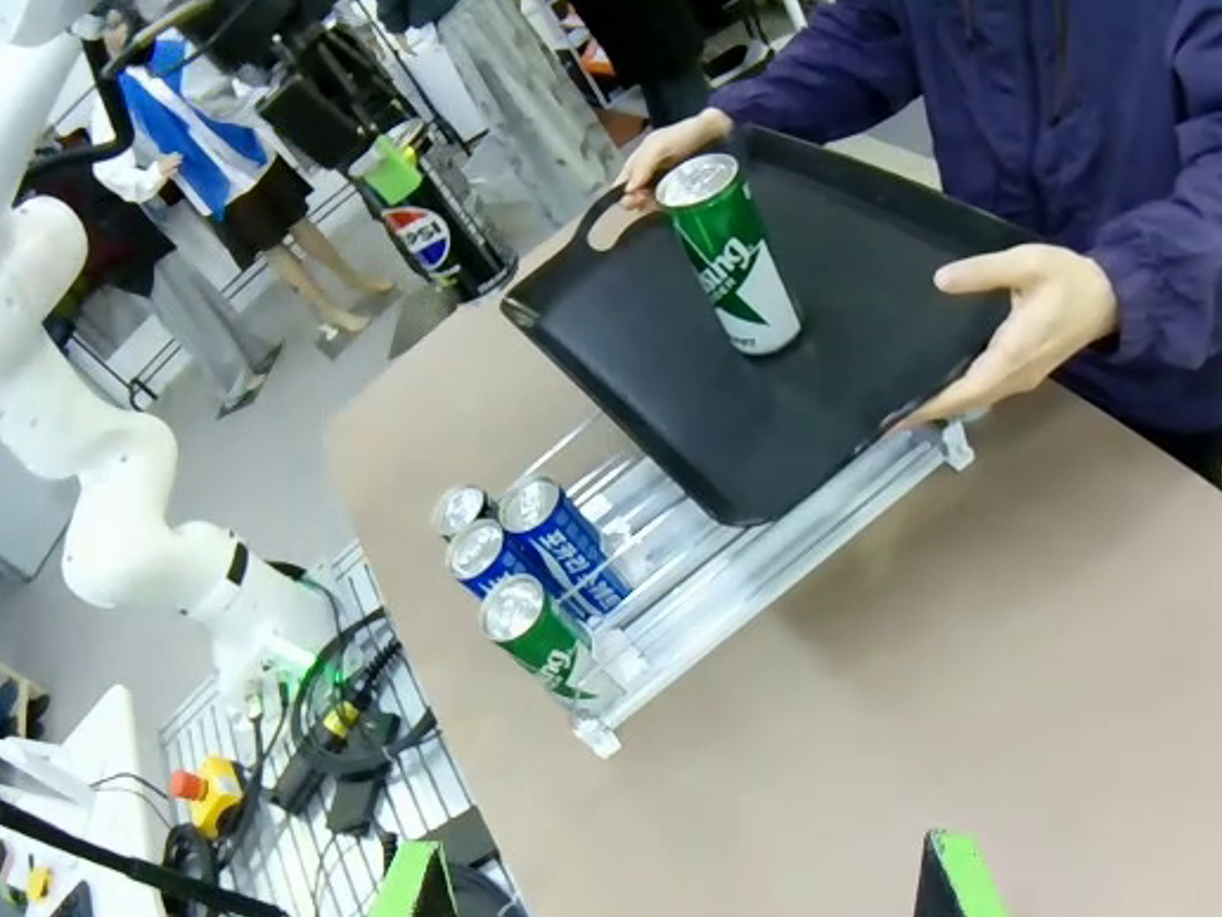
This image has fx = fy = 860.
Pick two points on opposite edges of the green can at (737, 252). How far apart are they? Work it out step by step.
True span ≈ 4.9 cm
Edge pixels: (697, 273), (765, 239)
Apparent span = √((765 - 697)² + (273 - 239)²) = 76 px
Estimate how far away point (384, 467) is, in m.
0.976
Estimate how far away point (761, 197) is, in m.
0.682
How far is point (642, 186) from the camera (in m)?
0.699
